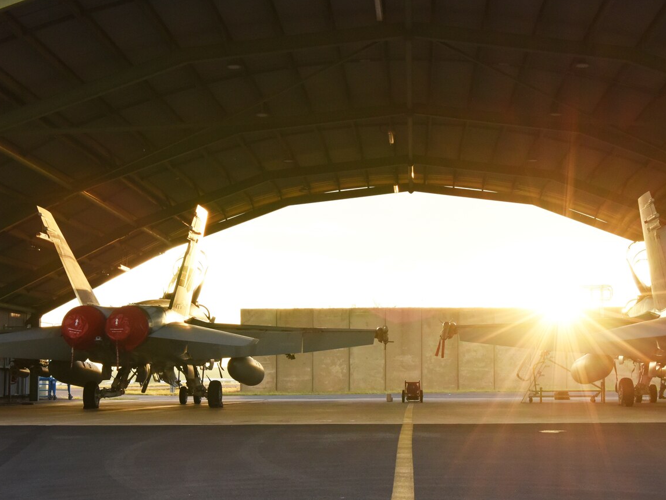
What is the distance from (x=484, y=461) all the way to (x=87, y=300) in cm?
1361

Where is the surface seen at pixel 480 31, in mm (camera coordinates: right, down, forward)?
(3837, -5657, 20070)

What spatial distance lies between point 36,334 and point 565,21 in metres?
15.1

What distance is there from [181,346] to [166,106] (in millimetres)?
8799

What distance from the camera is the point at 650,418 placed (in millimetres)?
15480

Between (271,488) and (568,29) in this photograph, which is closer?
(271,488)

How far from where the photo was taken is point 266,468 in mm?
8375

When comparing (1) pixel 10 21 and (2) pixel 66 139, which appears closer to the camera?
(1) pixel 10 21

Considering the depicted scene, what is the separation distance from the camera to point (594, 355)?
22639mm

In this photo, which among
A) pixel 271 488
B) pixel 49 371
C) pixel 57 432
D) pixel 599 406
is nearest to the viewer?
pixel 271 488

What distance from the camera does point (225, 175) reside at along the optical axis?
31.7 meters

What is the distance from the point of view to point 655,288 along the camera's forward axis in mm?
18950

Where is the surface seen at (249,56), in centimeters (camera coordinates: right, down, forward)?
(-209, -494, 2048)

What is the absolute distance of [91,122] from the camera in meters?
24.3

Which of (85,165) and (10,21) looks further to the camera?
(85,165)

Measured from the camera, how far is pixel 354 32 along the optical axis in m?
20.2

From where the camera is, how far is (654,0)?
58.1 ft

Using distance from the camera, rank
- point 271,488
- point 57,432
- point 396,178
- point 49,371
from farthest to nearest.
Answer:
point 396,178
point 49,371
point 57,432
point 271,488

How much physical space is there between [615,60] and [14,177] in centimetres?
1917

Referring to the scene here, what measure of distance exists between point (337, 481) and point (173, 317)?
13260mm

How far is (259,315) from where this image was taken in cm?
4627

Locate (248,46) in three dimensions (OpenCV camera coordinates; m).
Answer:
(-2.13, -5.19, 20.47)

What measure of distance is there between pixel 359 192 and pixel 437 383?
15657mm
